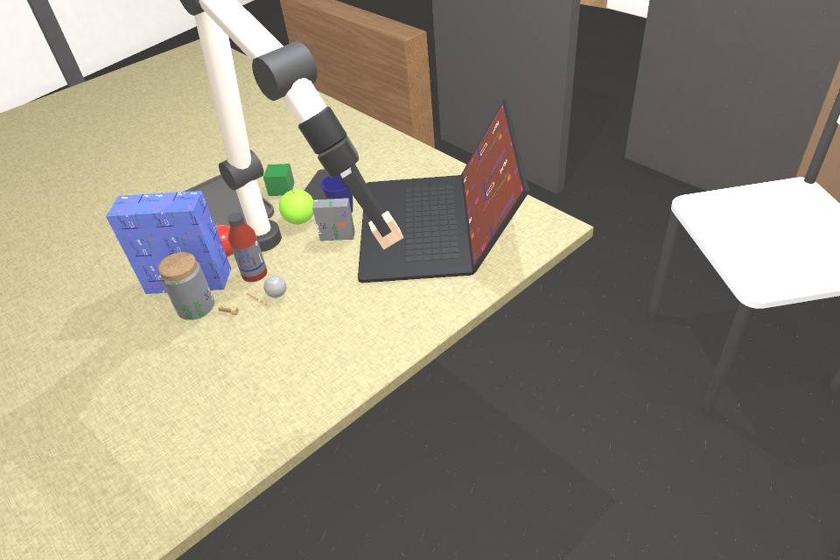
[INFO] distance the spot at (466,251) to the spot at (133,254) (metres): 0.66
[INFO] camera-to-laptop at (448,213) distance (metres): 1.43
[INFO] depth reading for the jar at (185,285) (metres): 1.20
[INFO] the cube at (278,179) to the box at (333,219) straight line (metres): 0.24
[INFO] farthest of the spot at (492,538) and the box at (333,219): spot at (492,538)
[INFO] the cube at (278,179) depth value (metres): 1.52
[INFO] sensor-to-spot at (133,254) distance (metres): 1.25
